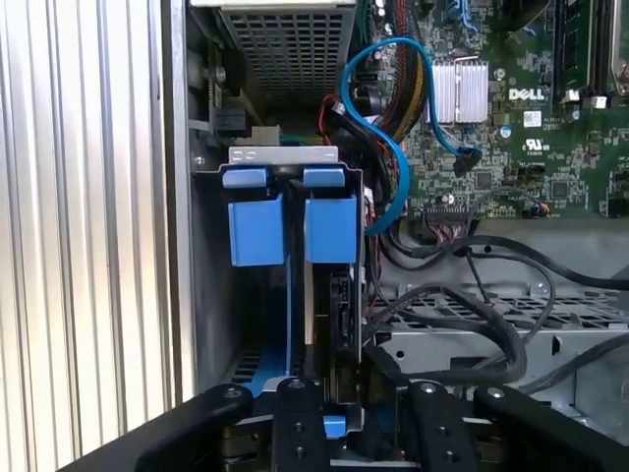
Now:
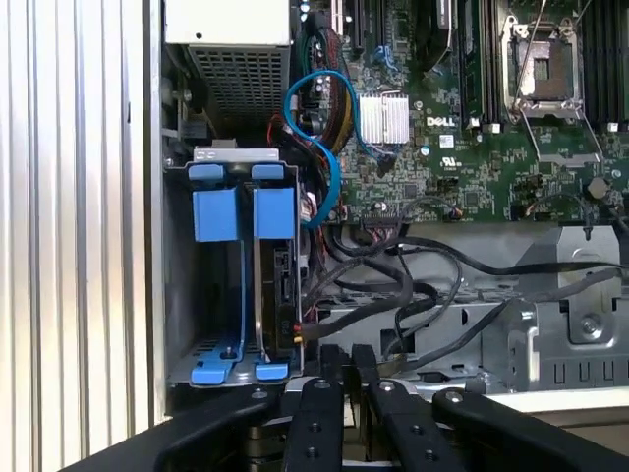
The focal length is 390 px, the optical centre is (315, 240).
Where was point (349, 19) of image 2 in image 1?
out of view
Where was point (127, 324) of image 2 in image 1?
[161, 323]
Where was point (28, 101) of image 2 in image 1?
[50, 78]
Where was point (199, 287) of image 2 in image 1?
[237, 298]
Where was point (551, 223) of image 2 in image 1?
out of view
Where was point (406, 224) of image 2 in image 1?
[477, 220]
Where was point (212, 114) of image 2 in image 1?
[252, 94]
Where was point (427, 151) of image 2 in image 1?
[507, 132]
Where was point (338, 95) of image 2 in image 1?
[407, 67]
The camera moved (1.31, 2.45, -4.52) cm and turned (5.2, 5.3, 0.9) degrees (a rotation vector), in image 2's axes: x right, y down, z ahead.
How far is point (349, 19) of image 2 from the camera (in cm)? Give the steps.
In image 1: out of view, so can't triangulate
Depth by eye ≈ 33.3 cm
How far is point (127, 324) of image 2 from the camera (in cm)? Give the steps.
In image 1: (161, 323)
Lens distortion: small
Without the rotation = (161, 323) rotated by (-5.2, -5.3, -0.9) degrees = (115, 368)
Shift in y = 368 − 324 = 44 px
Pixels from centre = 368 − 240 = 128 px
Depth = (focal length × move down − pixels from centre × move ahead) / shift = (390 × 2.45 − 128 × (-4.52)) / 44 = (955.5 − (-578.56)) / 44 = 1534.06 / 44 = 34.9 cm
